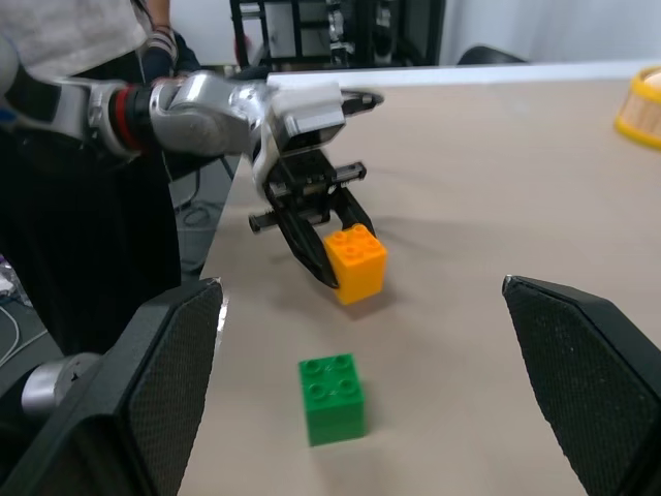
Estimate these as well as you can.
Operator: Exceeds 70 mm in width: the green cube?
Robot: No
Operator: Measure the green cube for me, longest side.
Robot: That's around 44 mm.
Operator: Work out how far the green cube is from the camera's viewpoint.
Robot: Roughly 200 mm.
